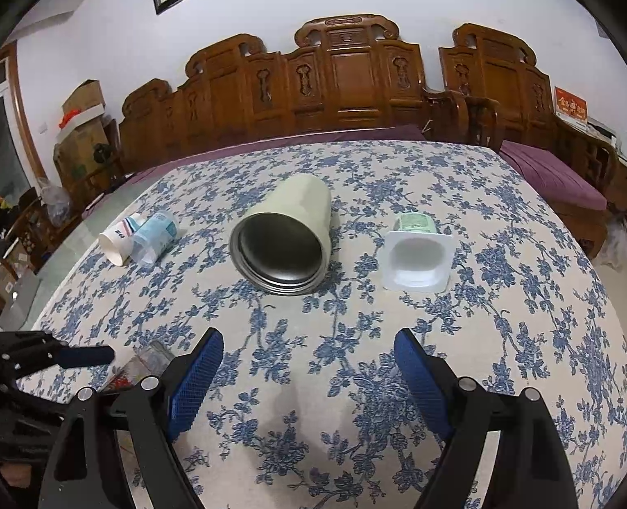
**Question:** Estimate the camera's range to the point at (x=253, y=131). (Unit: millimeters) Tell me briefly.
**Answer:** The estimated depth of the point at (x=253, y=131) from the camera is 1242 millimeters.

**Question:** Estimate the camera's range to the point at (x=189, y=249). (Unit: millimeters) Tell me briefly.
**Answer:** The estimated depth of the point at (x=189, y=249) from the camera is 339 millimeters.

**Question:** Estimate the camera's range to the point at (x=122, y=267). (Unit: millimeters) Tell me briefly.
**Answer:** The estimated depth of the point at (x=122, y=267) from the camera is 343 millimeters.

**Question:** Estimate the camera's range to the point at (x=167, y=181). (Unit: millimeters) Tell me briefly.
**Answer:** The estimated depth of the point at (x=167, y=181) from the camera is 648 millimeters.

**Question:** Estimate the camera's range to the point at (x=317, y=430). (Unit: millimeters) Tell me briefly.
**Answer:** The estimated depth of the point at (x=317, y=430) from the camera is 145 millimeters.

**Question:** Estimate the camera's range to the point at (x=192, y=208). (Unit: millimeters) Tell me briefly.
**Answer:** The estimated depth of the point at (x=192, y=208) from the camera is 450 millimeters.

